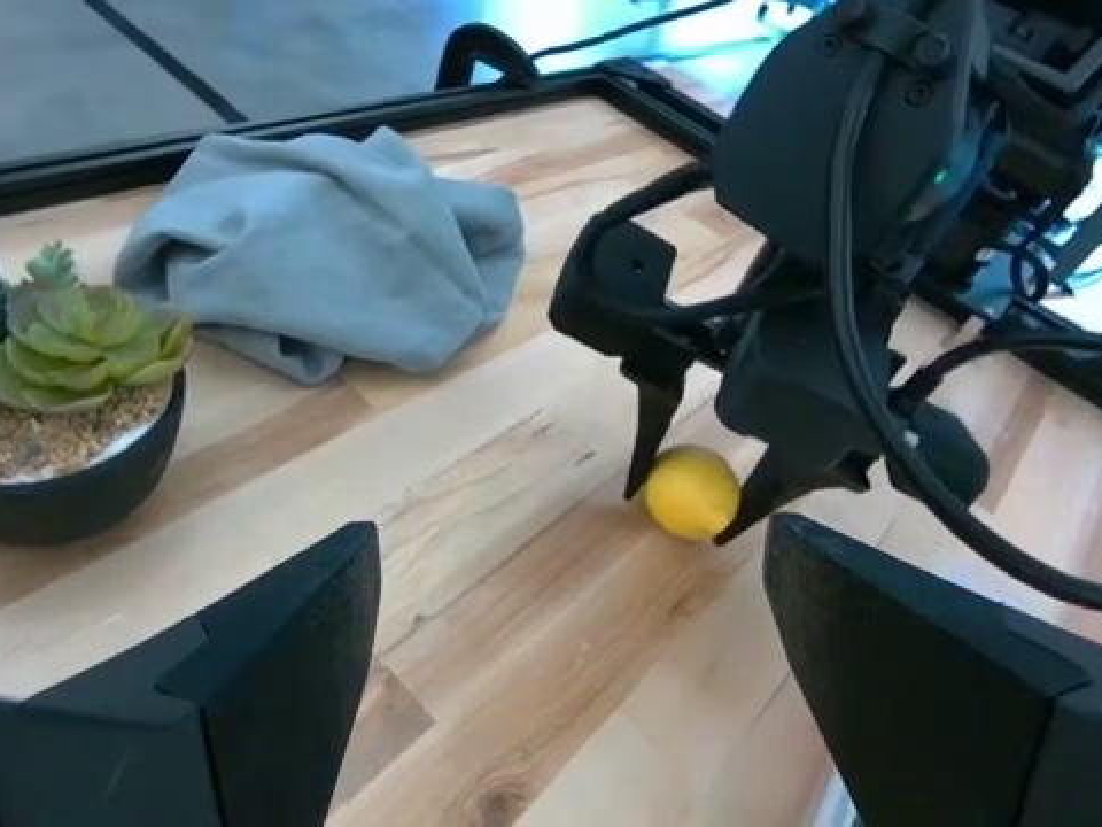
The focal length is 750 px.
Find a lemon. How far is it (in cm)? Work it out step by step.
Pixel: (692, 497)
Edges: (649, 472), (735, 512)
Apparent span = √((735 - 649)² + (512 - 472)²) = 95 px
Real span ≈ 4.2 cm
Distance from the camera = focal length · real span / apparent span = 750 · 4.2 / 95 = 33.2 cm
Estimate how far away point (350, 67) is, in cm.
267.4
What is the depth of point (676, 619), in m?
0.34
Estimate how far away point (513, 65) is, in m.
0.68
